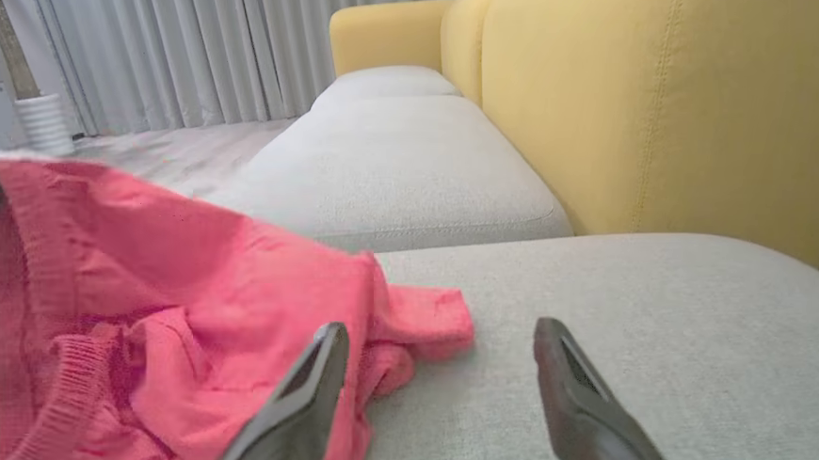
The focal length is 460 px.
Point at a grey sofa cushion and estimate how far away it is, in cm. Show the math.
Location: (393, 174)
Endpoints: (228, 187), (525, 163)
Size in the image = √((525 - 228)² + (187 - 163)²) = 298 px
Real size ≈ 47.4 cm
Distance from the camera = focal length · real size / size in the image = 460 · 47.4 / 298 = 73.2 cm
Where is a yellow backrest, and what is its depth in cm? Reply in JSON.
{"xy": [691, 42], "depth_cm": 47.3}
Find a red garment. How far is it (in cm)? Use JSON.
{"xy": [159, 299], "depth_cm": 24.6}
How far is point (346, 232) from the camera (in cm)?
58.4
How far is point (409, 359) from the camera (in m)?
0.25
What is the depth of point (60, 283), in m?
0.22
